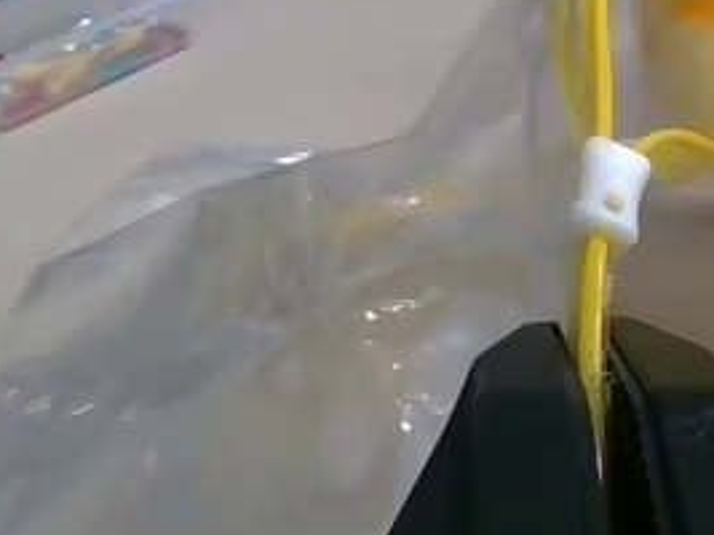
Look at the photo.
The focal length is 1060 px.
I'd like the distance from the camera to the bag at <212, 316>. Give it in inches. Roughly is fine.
~9 inches
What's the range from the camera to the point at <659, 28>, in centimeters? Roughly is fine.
~15 centimeters
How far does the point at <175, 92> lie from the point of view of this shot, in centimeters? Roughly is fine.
~41 centimeters
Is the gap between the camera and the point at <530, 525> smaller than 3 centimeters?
no
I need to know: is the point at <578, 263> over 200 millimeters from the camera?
no
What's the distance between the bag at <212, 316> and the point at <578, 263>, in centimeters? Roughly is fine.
~16 centimeters
